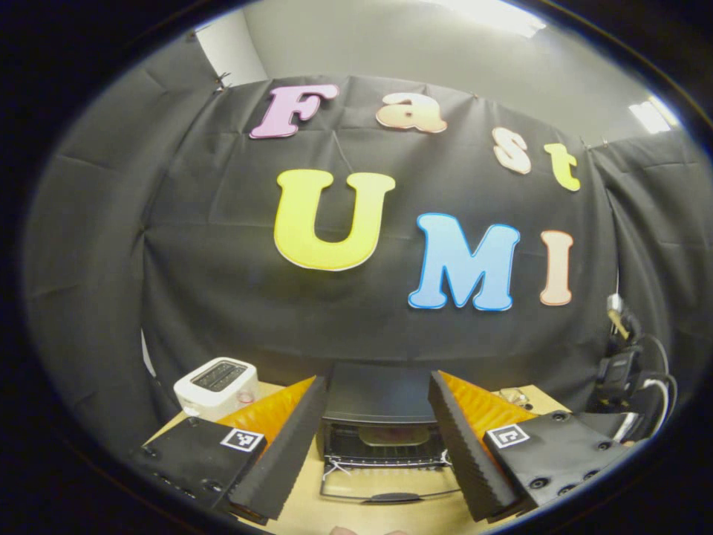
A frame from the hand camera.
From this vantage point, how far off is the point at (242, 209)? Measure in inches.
26.4
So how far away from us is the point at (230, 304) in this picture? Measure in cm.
65.6
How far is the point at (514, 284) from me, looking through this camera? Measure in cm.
66.4
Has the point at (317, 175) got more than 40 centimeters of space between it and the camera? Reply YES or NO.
YES
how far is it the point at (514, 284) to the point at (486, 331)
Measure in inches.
8.0
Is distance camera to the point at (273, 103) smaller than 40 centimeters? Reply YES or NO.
NO
